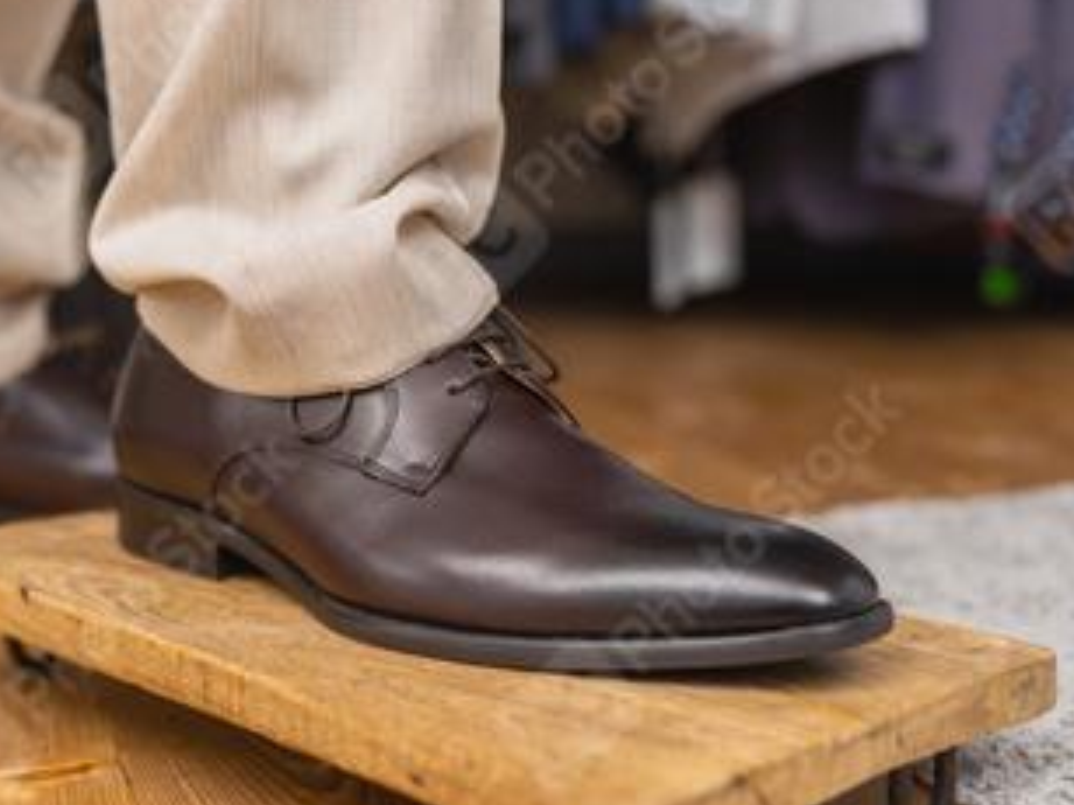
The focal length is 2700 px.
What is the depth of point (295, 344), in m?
0.97
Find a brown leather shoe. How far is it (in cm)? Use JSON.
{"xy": [470, 523], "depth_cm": 93.4}
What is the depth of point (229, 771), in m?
1.00
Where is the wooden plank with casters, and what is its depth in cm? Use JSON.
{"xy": [509, 726], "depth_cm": 85.8}
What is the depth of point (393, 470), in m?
0.95
